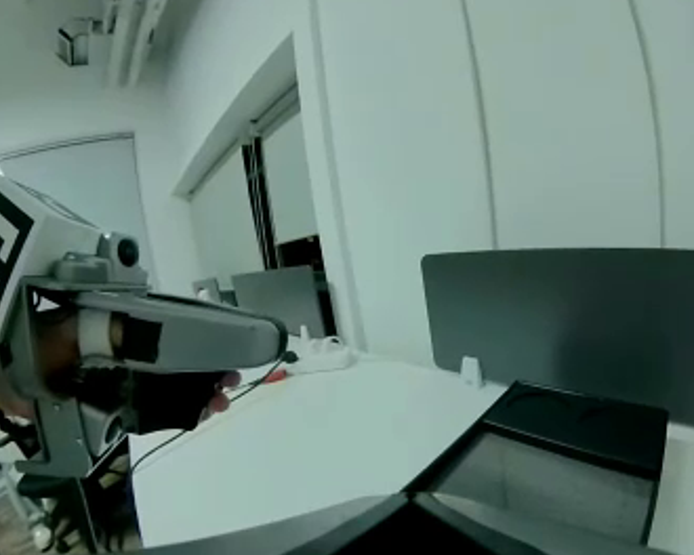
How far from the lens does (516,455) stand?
259 mm

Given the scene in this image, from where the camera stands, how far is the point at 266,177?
1.63 meters

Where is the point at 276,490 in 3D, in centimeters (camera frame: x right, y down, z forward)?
(-10.5, 27.6, 36.7)

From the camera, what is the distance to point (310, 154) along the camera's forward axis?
3.173 ft

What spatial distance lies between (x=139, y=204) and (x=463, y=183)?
277.7 cm

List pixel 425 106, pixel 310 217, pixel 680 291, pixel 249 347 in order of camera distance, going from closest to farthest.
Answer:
pixel 249 347 → pixel 680 291 → pixel 425 106 → pixel 310 217

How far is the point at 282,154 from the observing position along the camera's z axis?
147.6 cm

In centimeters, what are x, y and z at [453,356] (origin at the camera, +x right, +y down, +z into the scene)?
(20.1, 14.8, 56.9)

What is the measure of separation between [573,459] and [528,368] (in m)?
0.23

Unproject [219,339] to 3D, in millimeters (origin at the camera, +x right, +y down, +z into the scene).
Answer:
(-63, 28, 153)

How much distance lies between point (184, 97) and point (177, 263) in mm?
1299

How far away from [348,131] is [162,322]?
82.7 centimetres

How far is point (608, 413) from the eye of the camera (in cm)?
25.2

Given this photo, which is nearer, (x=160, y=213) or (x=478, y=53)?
(x=478, y=53)

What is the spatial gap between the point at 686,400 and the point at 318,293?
0.88 metres

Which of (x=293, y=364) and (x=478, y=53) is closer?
(x=478, y=53)

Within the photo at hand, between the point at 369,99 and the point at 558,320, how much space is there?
683 millimetres

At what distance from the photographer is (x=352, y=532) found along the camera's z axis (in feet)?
0.22

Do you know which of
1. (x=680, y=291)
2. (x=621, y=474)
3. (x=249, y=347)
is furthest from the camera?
(x=680, y=291)

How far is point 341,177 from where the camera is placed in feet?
2.98

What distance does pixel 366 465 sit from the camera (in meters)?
0.38

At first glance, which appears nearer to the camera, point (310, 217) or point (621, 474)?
point (621, 474)

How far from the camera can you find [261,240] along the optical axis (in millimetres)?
1723
